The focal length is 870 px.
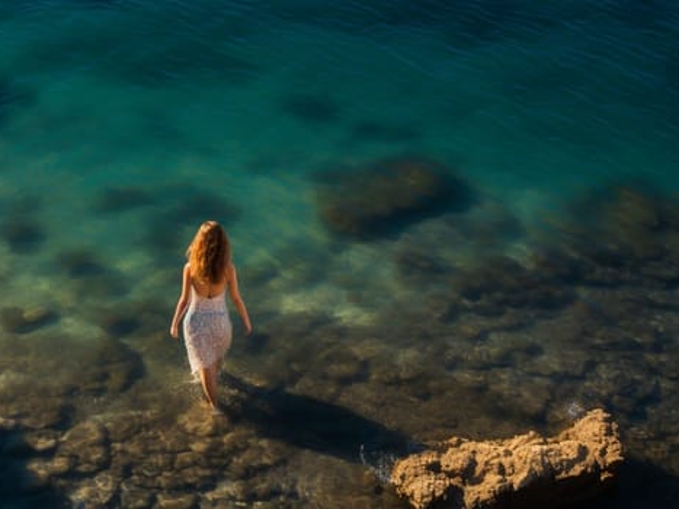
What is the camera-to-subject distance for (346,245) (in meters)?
13.6

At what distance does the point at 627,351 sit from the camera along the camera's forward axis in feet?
38.8

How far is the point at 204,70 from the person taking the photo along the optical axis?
1803cm

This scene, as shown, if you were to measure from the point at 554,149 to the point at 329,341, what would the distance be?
740 cm

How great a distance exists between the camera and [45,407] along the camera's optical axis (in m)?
9.68

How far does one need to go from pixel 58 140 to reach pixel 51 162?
78 centimetres

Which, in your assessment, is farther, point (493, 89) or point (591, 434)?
point (493, 89)

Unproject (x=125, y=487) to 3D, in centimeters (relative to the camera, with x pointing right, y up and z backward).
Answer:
(-219, -241, -870)

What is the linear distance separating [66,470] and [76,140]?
8411 millimetres

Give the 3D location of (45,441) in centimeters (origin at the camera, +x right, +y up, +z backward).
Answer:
(-321, -206, -918)

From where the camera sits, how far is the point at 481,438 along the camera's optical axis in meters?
9.96

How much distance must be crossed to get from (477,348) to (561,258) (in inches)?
117

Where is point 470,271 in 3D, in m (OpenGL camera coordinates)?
(1.89, -0.25, -13.23)

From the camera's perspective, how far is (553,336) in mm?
11899

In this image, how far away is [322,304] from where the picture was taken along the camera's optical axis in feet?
40.3

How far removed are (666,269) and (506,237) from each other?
7.52 ft

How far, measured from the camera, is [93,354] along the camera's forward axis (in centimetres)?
1075

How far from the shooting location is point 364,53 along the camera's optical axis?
18964 mm

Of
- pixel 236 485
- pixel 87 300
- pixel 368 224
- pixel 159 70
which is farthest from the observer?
pixel 159 70

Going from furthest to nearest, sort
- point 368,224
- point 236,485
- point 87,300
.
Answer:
point 368,224 → point 87,300 → point 236,485

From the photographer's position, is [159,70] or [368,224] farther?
[159,70]

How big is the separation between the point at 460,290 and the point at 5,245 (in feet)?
22.5

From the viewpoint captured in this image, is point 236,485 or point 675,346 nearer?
point 236,485
